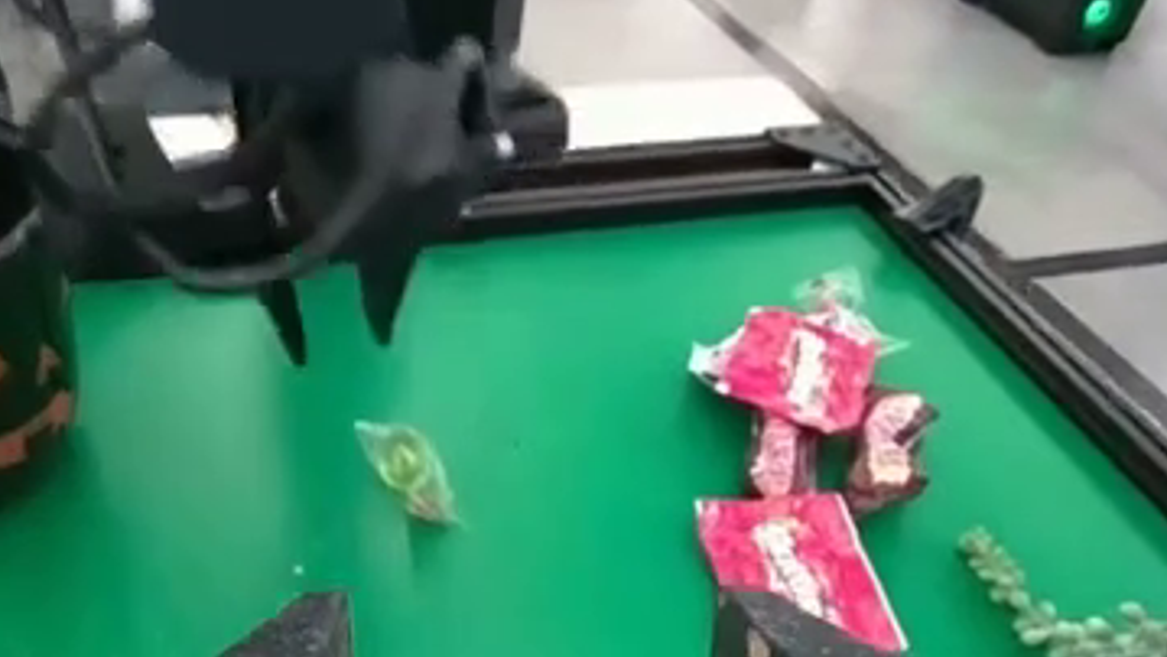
The dark brown-red candy bar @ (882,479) should sit in the middle of the final image. Trimming is not allowed, only adding canvas: which side, right or left? -> right
If this photo were flipped upside down, would the bright red candy packet @ (791,365) appear above the dark brown-red candy bar? -> no
